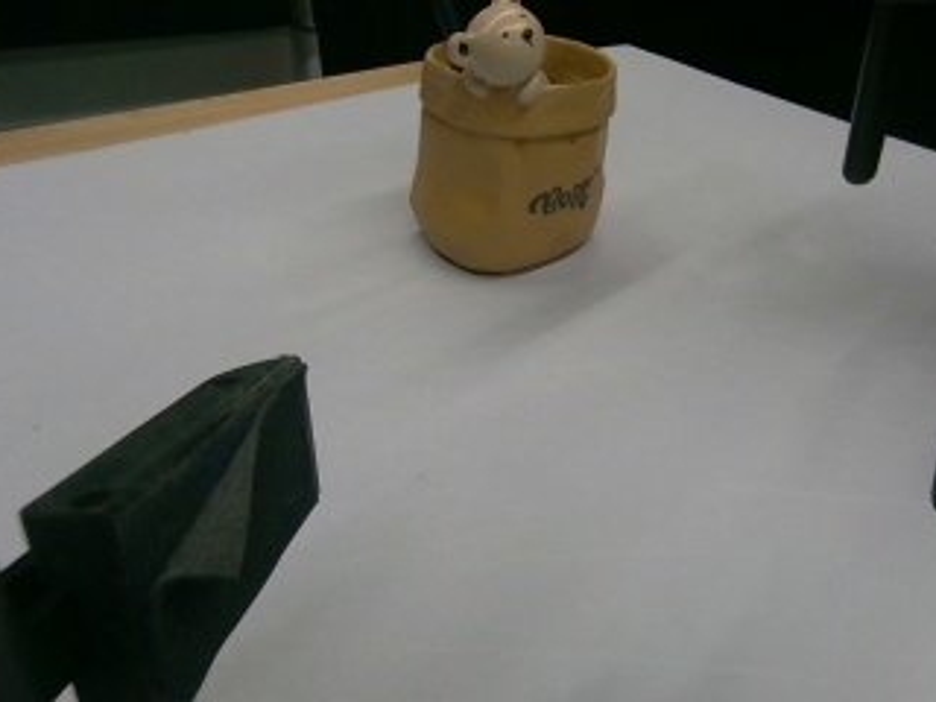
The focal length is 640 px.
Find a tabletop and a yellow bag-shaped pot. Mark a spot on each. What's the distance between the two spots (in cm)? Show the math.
Tabletop: pixel (642, 484), depth ≈ 19.4 cm
Yellow bag-shaped pot: pixel (513, 156), depth ≈ 23.8 cm
Difference across the image ≈ 12.1 cm
Depth difference = 23.8 - 19.4 = 4.4 cm
Straight-line distance = √(difference across the image² + depth difference²) = √(12.1² + 4.4²) = 12.9 cm
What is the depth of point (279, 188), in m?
0.31
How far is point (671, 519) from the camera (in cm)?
18.5
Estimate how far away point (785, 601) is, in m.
0.17
